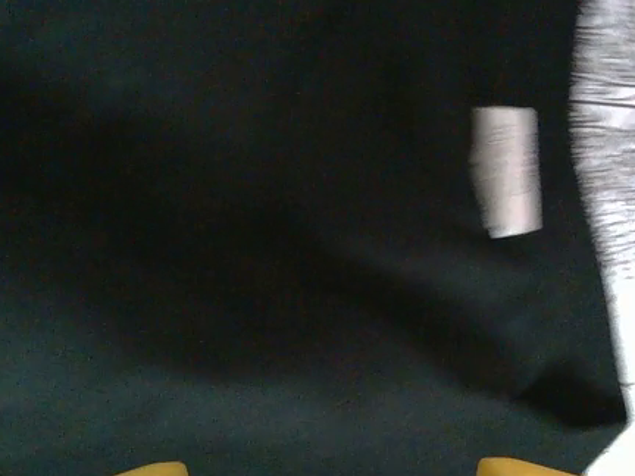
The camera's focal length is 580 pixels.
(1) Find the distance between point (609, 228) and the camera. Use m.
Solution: The depth is 0.17 m.
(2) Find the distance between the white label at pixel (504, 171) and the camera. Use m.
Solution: The depth is 0.17 m.
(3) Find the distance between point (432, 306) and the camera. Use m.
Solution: The depth is 0.16 m.
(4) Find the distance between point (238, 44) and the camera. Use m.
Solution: The depth is 0.16 m.
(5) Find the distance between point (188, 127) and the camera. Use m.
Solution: The depth is 0.16 m.
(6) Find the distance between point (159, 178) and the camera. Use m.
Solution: The depth is 0.16 m.
